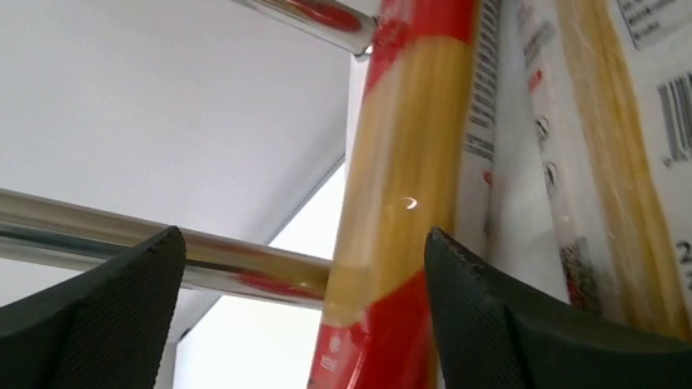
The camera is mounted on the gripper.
The lateral shift required before the jaws line up with the red-ended pack at (x=403, y=246) is 36 millimetres to the right.
In the pointing direction, the distance still to close between the jaws and the red-ended pack at (x=403, y=246) is 12 millimetres.
